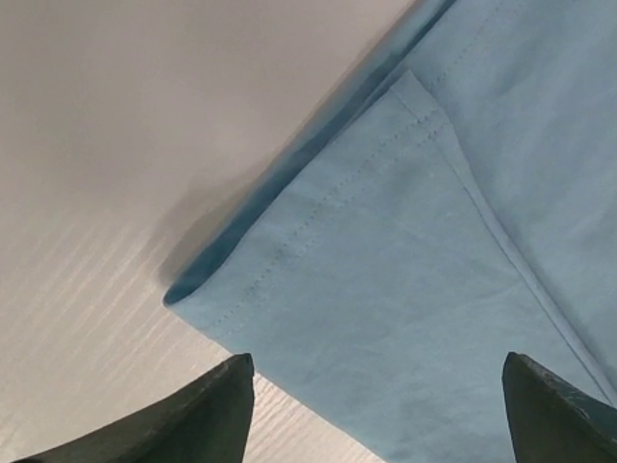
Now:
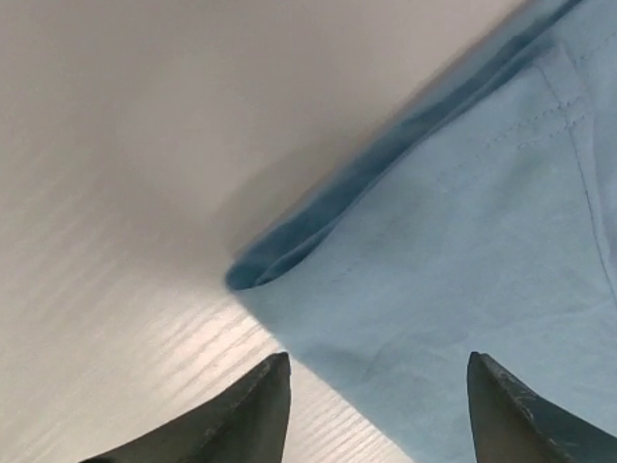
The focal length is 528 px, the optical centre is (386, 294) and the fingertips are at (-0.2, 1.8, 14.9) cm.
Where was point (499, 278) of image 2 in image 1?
[409, 274]
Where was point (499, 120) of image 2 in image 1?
[370, 139]
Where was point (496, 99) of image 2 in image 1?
[363, 123]
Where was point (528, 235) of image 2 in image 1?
[425, 233]
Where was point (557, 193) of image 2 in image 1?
[440, 193]
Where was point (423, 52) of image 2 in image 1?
[297, 95]
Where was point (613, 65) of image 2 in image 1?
[468, 81]
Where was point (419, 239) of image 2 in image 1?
[326, 248]
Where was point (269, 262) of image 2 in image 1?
[201, 282]
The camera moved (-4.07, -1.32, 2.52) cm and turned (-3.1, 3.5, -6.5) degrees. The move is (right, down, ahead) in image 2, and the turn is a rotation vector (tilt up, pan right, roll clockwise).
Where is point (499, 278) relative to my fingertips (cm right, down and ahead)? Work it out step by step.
In image 1: (409, 274)
Lens distortion: small
Without the rotation = (409, 274) rotated by (3.1, -3.5, 6.5) degrees = (381, 246)
Shift in x = 381 - 499 = -118 px
Pixels from centre = 381 - 386 = -5 px
Depth = (focal length * move right - pixels from centre * move ahead) / shift = (528 * (-4.07) - (-5) * 2.52) / (-118) = (-2148.96 - (-12.6)) / (-118) = -2136.36 / (-118) = 18.1 cm
Right of the camera = (x - centre x) * depth / focal length = (499 - 386) * 18.1 / 528 = 3.9 cm
Down from the camera = (y - centre y) * depth / focal length = (278 - 294) * 18.1 / 528 = -0.5 cm
Offset = (right, down, depth) - fingertips = (3.9, -0.5, 18.1) - (-0.2, 1.8, 14.9) = (4.1, -2.3, 3.2) cm
Between the fingers? no
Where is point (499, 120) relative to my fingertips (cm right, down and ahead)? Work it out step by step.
In image 1: (370, 139)
Lens distortion: small
Without the rotation = (370, 139) rotated by (3.1, -3.5, 6.5) degrees = (357, 104)
Shift in x = 357 - 499 = -142 px
Pixels from centre = 357 - 386 = -29 px
Depth = (focal length * move right - pixels from centre * move ahead) / shift = (528 * (-4.07) - (-29) * 2.52) / (-142) = (-2148.96 - (-73.08)) / (-142) = -2075.88 / (-142) = 14.6 cm
Right of the camera = (x - centre x) * depth / focal length = (499 - 386) * 14.6 / 528 = 3.1 cm
Down from the camera = (y - centre y) * depth / focal length = (120 - 294) * 14.6 / 528 = -4.8 cm
Offset = (right, down, depth) - fingertips = (3.1, -4.8, 14.6) - (-0.2, 1.8, 14.9) = (3.3, -6.6, -0.3) cm
Between the fingers? no
